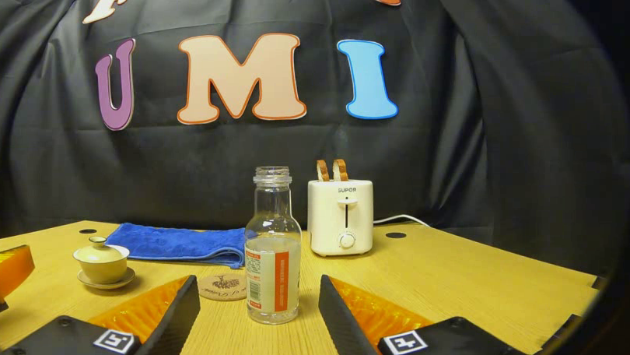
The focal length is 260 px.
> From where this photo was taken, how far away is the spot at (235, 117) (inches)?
25.6 in
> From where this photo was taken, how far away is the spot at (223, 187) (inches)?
26.5 in
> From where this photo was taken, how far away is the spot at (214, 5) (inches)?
24.4 in
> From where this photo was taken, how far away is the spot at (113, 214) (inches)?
23.8 in
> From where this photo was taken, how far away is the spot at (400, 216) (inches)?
29.5 in
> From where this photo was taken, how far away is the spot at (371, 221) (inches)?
19.3 in
